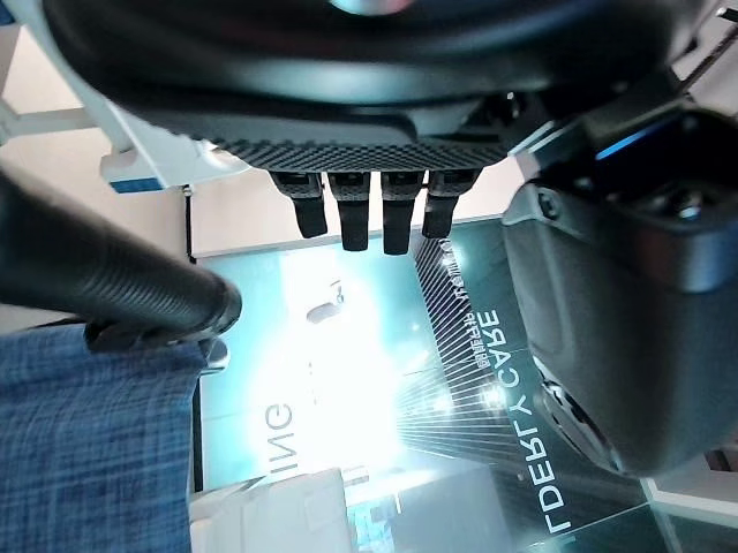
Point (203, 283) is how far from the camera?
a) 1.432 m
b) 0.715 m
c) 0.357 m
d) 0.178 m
d) 0.178 m
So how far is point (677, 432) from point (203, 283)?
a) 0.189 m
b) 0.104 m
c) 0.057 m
a) 0.189 m
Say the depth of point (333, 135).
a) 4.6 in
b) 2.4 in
b) 2.4 in
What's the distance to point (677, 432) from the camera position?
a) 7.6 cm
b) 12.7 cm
a) 7.6 cm
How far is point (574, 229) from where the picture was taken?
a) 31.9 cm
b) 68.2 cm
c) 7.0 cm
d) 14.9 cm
c) 7.0 cm
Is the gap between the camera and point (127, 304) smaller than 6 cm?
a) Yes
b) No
b) No
